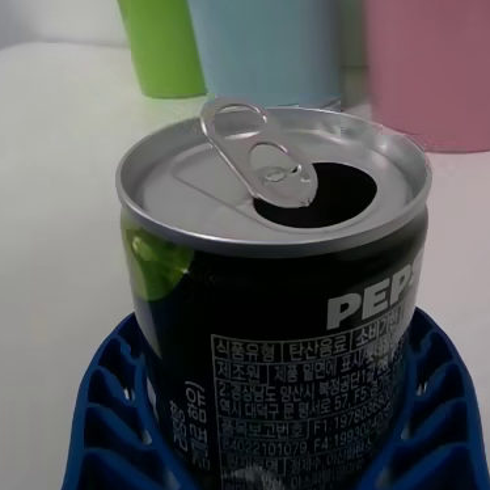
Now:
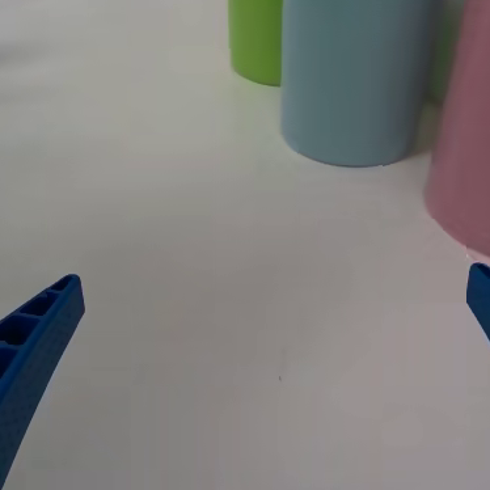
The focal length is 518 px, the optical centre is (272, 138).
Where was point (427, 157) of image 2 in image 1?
[360, 107]
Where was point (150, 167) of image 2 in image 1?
[91, 186]
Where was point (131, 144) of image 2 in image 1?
[63, 175]
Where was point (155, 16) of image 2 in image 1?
[48, 82]
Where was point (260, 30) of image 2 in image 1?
[164, 45]
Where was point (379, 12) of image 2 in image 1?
out of view
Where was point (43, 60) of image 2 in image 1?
out of view
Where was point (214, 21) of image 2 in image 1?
[111, 71]
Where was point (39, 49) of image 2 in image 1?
out of view
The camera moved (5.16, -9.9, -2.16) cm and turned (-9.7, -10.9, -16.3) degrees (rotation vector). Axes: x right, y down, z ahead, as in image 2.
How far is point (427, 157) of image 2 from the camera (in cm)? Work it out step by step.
Same point in image 1: (360, 107)
Lens distortion: small
Corrected for the turn = (360, 107) rotated by (9.7, 10.9, 16.3) degrees = (487, 57)
Disparity in y = 57 − 157 = -100 px
Pixels from centre = 57 − 138 = -81 px
Depth = (focal length × move down − pixels from centre × move ahead) / disparity = (518 × (-9.9) − (-81) × (-2.16)) / (-100) = (-5128.2 − 174.96) / (-100) = -5303.16 / (-100) = 53.0 cm
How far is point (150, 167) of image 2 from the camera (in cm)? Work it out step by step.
Same point in image 1: (91, 186)
Lens distortion: small
Corrected for the turn = (91, 186) rotated by (9.7, 10.9, 16.3) degrees = (200, 62)
Disparity in y = 62 − 167 = -105 px
Pixels from centre = 62 − 138 = -76 px
Depth = (focal length × move down − pixels from centre × move ahead) / disparity = (518 × (-9.9) − (-76) × (-2.16)) / (-105) = (-5128.2 − 164.16) / (-105) = -5292.36 / (-105) = 50.4 cm
